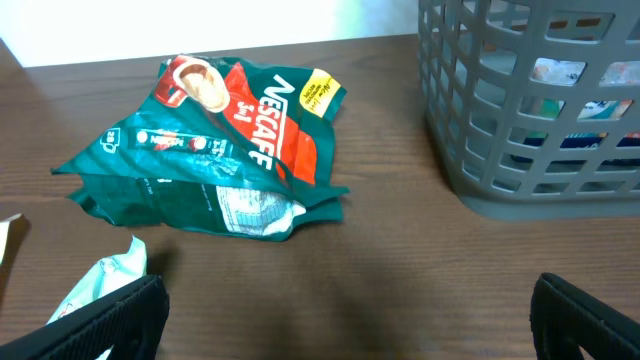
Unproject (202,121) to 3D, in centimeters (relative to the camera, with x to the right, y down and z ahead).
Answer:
(-9.1, -4.5, 24.5)

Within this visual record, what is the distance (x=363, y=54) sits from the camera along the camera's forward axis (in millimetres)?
527

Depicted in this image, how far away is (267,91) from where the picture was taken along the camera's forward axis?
0.33 meters

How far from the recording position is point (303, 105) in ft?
1.15

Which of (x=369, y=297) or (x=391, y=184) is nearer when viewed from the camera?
(x=369, y=297)

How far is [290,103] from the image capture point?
0.34 m

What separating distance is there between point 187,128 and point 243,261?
11.4cm

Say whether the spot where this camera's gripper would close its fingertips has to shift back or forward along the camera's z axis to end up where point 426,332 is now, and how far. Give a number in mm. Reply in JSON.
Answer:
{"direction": "forward", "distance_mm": 123}

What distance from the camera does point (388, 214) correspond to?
29.1 cm

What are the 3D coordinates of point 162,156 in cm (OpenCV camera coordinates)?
(-11.5, -1.7, 23.4)

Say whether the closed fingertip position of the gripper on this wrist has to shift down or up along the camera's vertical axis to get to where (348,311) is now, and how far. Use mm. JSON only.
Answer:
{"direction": "down", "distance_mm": 60}

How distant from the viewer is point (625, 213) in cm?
26.6

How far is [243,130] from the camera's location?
280 millimetres

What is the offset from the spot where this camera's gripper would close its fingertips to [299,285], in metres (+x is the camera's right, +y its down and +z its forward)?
(-0.017, 0.047, 0.154)

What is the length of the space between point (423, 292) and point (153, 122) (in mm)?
235

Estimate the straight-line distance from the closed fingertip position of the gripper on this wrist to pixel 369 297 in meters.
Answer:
0.16

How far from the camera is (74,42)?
575mm

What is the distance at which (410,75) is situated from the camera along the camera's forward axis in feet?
1.53

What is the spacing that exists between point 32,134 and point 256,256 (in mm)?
396

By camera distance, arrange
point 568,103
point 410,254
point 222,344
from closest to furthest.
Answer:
point 568,103, point 222,344, point 410,254

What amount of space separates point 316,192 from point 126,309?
0.19 metres

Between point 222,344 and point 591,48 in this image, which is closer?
point 591,48

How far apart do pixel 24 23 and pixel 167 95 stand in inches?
21.00

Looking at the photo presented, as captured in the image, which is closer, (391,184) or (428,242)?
(428,242)

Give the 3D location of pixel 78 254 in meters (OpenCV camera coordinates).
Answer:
(-0.216, 0.066, 0.285)

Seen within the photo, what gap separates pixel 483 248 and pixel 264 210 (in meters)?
0.18

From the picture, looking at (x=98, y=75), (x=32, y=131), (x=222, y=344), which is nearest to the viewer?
(x=222, y=344)
